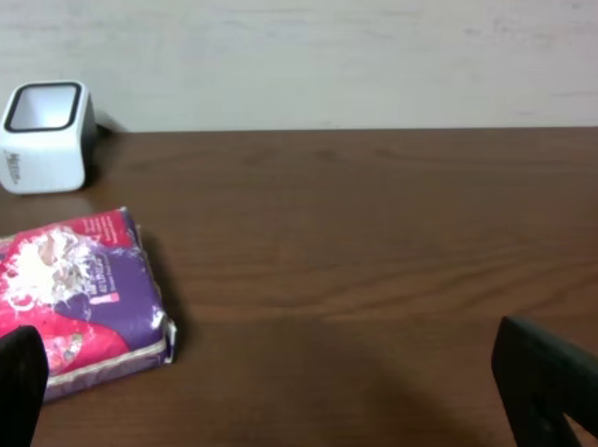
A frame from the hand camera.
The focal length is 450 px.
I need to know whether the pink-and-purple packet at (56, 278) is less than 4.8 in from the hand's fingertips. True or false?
False
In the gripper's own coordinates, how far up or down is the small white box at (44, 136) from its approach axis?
5 cm down
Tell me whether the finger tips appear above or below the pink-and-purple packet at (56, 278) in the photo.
Below
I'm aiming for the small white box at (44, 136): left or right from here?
Left
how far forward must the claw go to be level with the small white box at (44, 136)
Approx. 36 cm
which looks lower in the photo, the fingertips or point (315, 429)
Point (315, 429)
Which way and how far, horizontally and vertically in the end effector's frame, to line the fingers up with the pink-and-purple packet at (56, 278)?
12 cm to the left, 8 cm down
